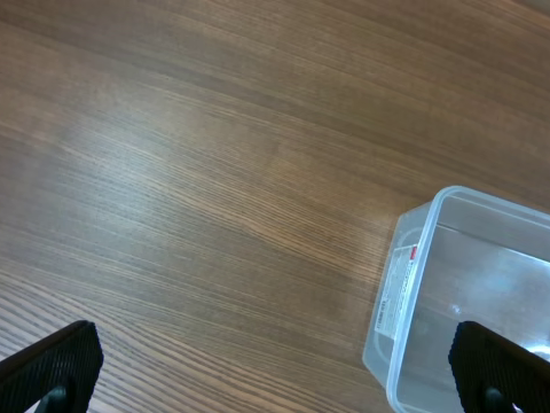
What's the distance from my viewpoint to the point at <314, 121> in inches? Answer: Somewhere near 15.8 inches.
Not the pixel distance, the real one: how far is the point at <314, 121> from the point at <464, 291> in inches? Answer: Best guess: 9.5 inches.
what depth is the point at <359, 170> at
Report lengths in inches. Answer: 15.6 inches.
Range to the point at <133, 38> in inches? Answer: I'd say 15.6 inches.
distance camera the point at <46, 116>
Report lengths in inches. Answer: It's 14.8 inches away.
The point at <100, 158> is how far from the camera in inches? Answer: Looks like 14.7 inches.
